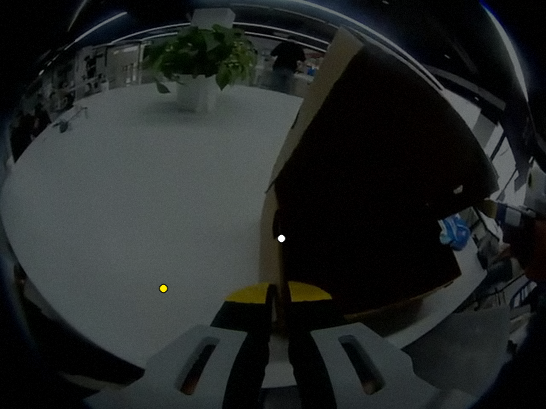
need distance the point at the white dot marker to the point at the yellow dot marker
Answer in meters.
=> 0.148 meters
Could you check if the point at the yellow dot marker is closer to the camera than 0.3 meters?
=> Yes
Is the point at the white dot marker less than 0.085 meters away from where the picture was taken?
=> No
